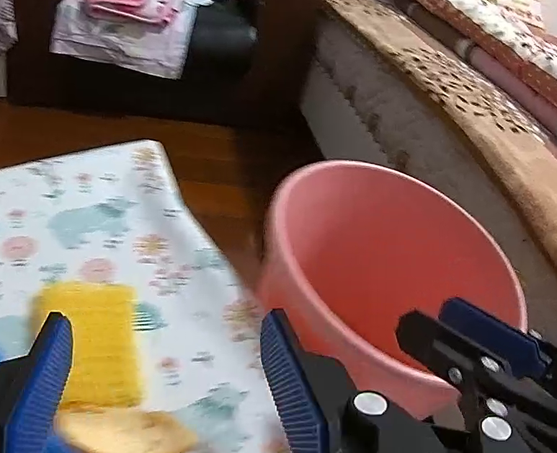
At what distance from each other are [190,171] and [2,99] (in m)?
0.696

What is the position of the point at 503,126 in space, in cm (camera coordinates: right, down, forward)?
(41.8, -17.0, 72.2)

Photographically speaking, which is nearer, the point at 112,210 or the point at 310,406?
the point at 310,406

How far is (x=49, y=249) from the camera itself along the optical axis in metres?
0.269

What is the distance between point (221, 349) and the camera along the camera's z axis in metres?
0.257

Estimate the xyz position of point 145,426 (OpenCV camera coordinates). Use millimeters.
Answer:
(-62, 102, 202)

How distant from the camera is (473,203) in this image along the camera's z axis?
0.690m

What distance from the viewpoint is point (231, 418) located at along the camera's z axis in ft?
0.746

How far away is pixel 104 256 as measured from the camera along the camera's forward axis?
0.925 ft

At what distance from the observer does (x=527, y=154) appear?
0.659 meters

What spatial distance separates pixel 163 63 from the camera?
1.138 metres

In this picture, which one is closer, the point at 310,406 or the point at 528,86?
the point at 310,406

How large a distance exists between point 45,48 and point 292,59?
73.9 centimetres

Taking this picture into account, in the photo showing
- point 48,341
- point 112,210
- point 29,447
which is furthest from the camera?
point 112,210

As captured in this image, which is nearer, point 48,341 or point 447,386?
point 48,341

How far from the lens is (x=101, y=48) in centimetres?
107.0

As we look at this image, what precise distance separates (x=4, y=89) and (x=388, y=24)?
119.2 centimetres

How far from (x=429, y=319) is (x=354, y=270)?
286 mm

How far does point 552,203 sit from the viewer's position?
1.833 ft

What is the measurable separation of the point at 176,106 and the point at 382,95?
0.646 m

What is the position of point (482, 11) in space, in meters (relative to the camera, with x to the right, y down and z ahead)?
(0.573, -0.539, 0.993)

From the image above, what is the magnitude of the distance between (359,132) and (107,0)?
73.3 centimetres

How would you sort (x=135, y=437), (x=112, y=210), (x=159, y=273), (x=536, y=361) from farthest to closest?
1. (x=112, y=210)
2. (x=159, y=273)
3. (x=135, y=437)
4. (x=536, y=361)
